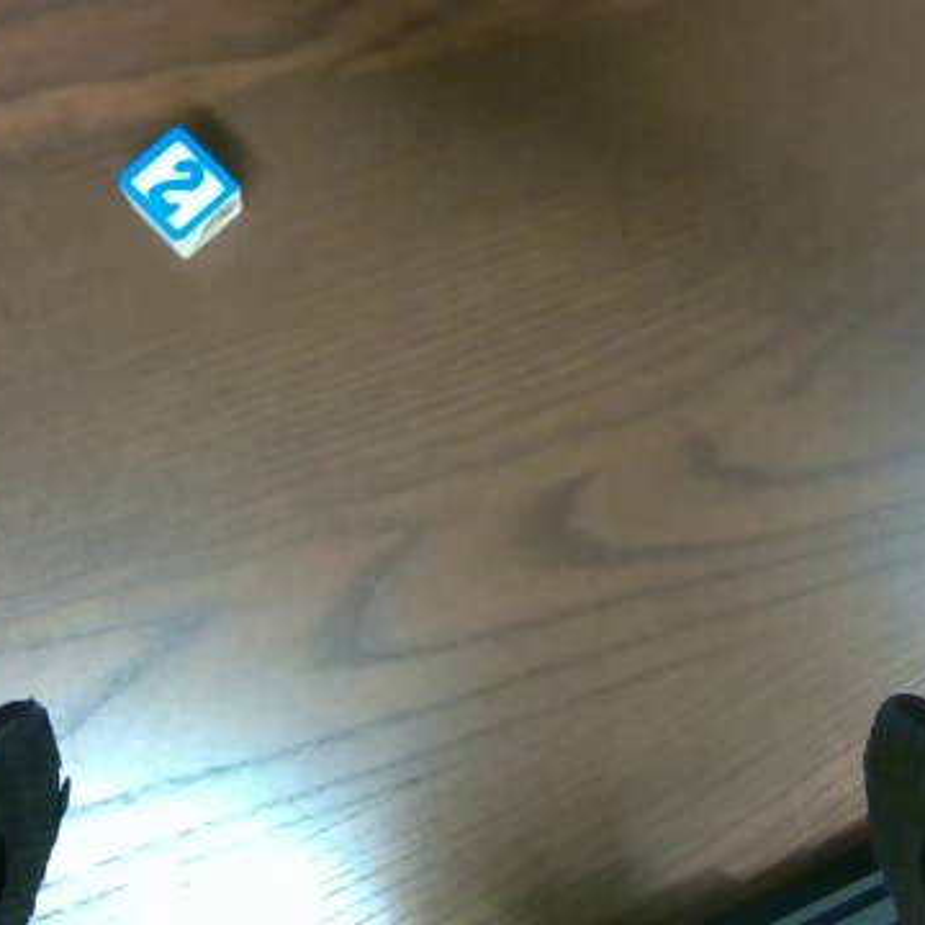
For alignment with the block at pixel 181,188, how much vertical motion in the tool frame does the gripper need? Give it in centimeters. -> up by 3.7 centimetres
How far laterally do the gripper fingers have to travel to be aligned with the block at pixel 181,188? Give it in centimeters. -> left by 9.3 centimetres
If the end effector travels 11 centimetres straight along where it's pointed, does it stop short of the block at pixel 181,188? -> yes
